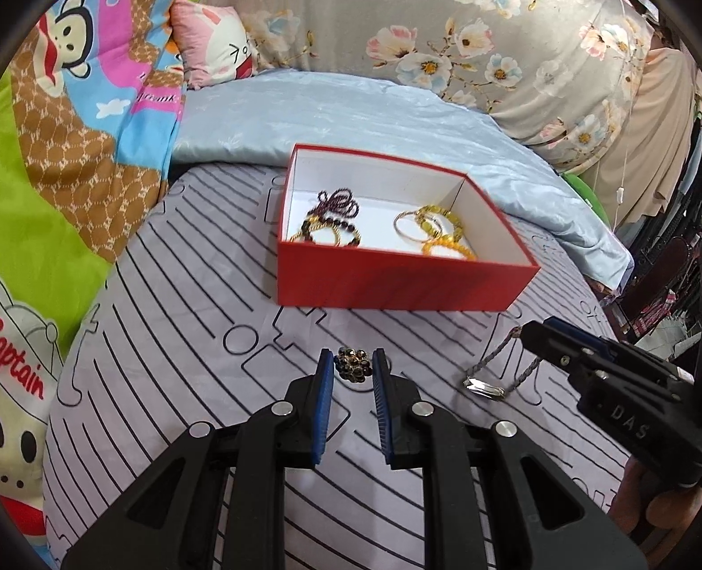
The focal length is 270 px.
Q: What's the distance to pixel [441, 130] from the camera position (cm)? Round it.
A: 60 centimeters
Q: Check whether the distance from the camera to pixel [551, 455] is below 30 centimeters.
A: yes
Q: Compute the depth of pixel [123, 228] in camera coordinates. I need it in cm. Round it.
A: 26 centimeters
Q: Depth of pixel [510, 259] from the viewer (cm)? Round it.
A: 25 centimeters
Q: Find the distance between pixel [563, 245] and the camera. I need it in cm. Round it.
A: 46 centimeters
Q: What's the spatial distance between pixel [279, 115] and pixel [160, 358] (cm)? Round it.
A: 44 centimeters
